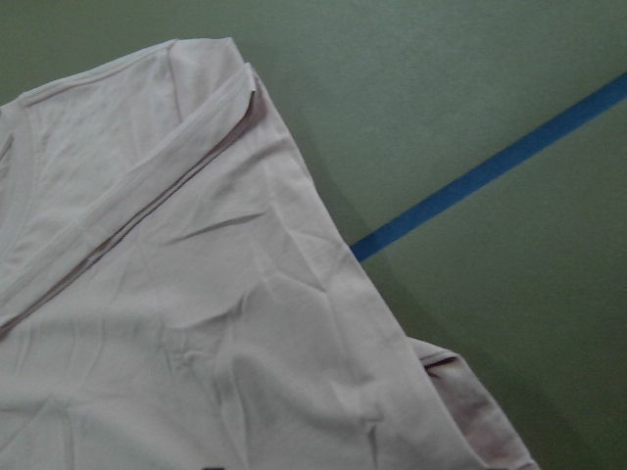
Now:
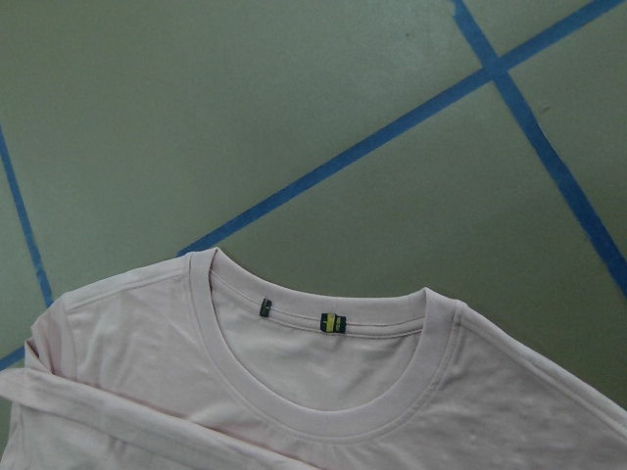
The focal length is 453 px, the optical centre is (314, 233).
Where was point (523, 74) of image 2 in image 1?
out of view
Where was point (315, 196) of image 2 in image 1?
[448, 223]
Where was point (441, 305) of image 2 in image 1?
out of view
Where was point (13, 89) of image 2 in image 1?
out of view
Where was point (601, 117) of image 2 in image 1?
out of view
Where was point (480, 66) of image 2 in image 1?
out of view
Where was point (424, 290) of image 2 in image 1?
out of view
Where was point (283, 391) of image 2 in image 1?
out of view
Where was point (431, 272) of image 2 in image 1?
out of view
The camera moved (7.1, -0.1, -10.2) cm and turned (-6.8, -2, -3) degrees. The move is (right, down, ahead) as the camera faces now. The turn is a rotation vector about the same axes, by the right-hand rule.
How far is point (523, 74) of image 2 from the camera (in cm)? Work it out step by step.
Match in image 1: out of view, so can't triangulate
Depth ≈ 27.2 cm
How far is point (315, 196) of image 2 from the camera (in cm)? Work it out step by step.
Match in image 1: (448, 223)
Lens distortion: small
Corrected for the turn = (448, 223) rotated by (6.8, 2, 3) degrees = (468, 176)
Parallax in x = 468 - 315 = 153 px
Pixels from centre = 468 - 314 = 154 px
Depth = (focal length × move right - pixels from centre × move ahead) / parallax = (453 × 7.1 - 154 × (-10.2)) / 153 = (3216.3 - (-1570.8)) / 153 = 4787.1 / 153 = 31.3 cm
